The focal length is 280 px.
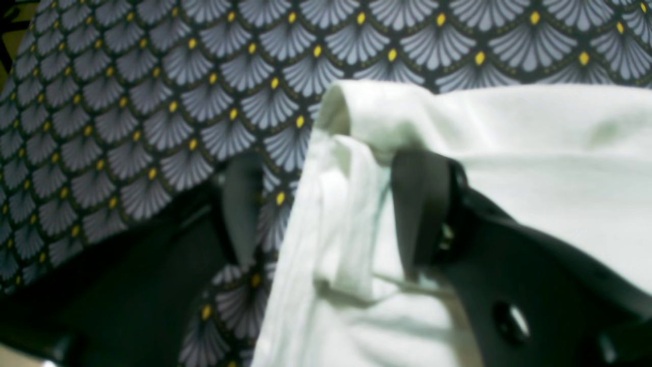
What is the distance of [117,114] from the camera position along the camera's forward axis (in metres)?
0.182

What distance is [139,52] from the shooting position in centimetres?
18.7

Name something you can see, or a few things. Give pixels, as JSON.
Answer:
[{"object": "T-shirt", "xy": [510, 153]}]

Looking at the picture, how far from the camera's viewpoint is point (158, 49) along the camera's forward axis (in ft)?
0.602

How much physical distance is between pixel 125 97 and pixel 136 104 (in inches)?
0.47

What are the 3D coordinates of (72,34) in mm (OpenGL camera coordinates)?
(-197, 116, -206)

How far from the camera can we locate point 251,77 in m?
0.162

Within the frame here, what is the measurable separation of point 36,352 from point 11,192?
9.51 inches

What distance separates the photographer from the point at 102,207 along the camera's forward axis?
171 millimetres

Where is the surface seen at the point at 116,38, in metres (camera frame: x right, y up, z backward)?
(-0.153, 0.105, -0.195)

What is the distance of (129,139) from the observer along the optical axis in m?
0.176

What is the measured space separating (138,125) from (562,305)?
218 millimetres

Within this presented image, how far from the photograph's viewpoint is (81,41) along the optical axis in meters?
0.203

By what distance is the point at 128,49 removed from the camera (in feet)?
0.623
